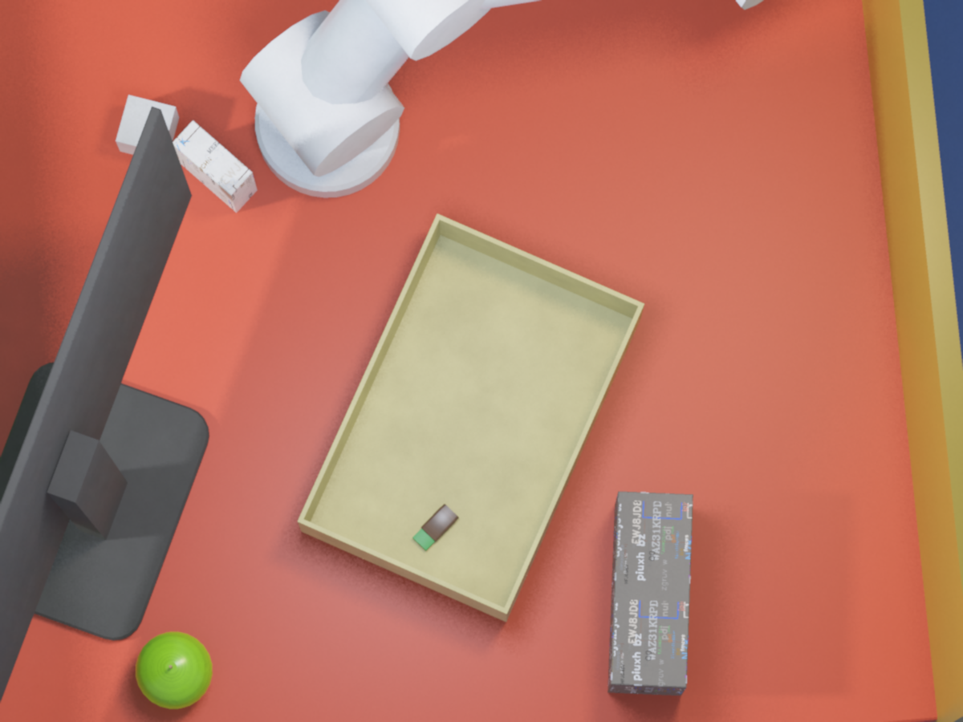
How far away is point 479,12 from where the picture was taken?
3.349 m

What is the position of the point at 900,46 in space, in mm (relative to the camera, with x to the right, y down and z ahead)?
(356, -268, 3389)

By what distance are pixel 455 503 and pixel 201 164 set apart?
37.7 cm

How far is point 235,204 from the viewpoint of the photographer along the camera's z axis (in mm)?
3575

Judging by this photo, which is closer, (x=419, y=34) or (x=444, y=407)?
(x=419, y=34)

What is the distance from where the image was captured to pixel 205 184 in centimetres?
360.3

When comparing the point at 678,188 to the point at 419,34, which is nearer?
the point at 419,34

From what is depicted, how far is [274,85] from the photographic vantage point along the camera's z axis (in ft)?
11.298

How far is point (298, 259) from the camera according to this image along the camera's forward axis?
11.808ft

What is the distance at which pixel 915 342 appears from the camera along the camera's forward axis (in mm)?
3460

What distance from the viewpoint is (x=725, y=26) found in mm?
3633

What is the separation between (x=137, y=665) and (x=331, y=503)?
0.228 m

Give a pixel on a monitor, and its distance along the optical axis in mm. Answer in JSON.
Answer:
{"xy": [62, 479], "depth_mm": 3285}

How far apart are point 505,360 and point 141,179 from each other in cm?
49.7

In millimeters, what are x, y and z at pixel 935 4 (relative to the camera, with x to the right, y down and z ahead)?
(521, -409, 4578)

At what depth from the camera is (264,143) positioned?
3580 mm

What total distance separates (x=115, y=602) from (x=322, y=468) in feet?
0.741
